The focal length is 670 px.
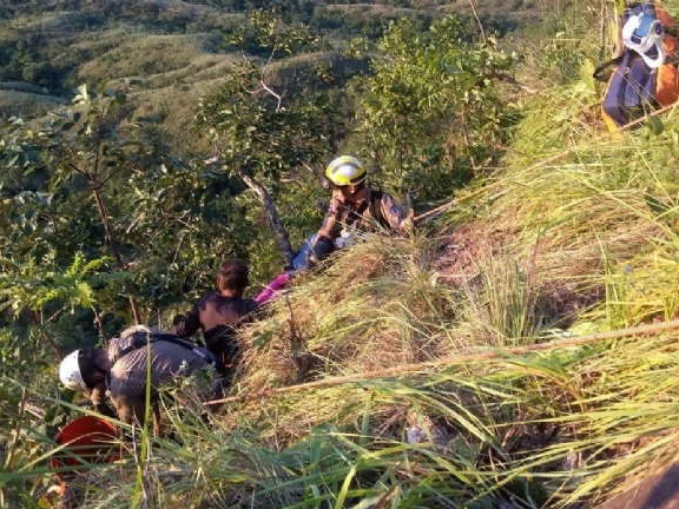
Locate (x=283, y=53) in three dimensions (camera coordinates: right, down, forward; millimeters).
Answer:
(-589, -2115, 7076)

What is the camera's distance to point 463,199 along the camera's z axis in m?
3.76

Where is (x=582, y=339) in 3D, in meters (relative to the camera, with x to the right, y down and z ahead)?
(0.64, 0.23, 1.77)

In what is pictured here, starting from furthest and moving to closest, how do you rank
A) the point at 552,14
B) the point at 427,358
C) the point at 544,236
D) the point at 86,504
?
the point at 552,14 → the point at 544,236 → the point at 427,358 → the point at 86,504

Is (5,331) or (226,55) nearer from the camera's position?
(5,331)

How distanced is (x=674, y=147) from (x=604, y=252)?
1.51 feet

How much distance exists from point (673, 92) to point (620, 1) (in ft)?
1.90

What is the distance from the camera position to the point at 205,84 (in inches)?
1464

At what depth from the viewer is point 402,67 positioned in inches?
244

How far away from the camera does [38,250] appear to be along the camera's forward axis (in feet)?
12.0

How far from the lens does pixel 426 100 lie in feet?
19.2

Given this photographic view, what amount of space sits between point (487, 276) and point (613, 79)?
218 centimetres

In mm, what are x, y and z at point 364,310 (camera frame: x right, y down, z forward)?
(107, 237, 2843)

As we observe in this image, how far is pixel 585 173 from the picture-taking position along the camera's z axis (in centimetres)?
289

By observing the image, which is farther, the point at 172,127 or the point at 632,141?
the point at 172,127

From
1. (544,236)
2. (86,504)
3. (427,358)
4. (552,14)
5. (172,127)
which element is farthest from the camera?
(172,127)

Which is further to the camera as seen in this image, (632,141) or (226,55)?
(226,55)

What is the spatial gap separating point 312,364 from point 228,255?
259cm

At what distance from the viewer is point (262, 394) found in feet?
7.64

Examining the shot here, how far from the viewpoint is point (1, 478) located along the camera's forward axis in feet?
4.45

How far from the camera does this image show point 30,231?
3571mm

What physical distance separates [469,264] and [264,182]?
276 centimetres

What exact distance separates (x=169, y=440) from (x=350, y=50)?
6151 millimetres
